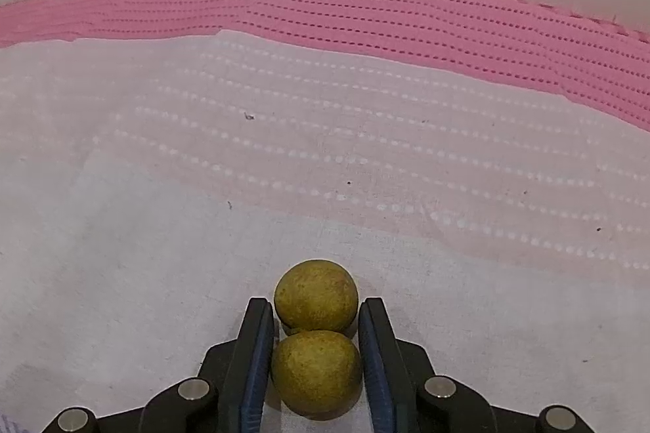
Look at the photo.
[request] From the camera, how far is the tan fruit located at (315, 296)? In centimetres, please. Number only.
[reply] 10.8
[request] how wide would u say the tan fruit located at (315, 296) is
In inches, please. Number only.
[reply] 0.9
